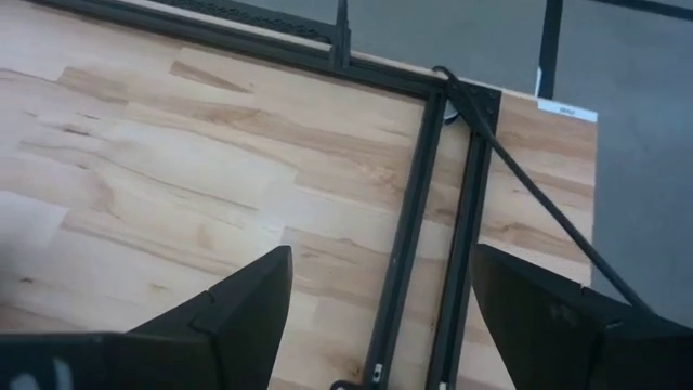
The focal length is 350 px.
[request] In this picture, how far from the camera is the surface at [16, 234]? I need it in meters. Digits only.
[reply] 0.337
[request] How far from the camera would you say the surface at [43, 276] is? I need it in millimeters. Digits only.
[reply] 324
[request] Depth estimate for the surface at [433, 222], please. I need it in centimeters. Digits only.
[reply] 35.5
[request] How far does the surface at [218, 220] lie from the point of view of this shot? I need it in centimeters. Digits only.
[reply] 34.7
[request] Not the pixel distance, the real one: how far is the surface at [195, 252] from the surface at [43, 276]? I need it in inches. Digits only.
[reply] 5.5
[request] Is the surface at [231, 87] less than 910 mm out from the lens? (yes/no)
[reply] Yes
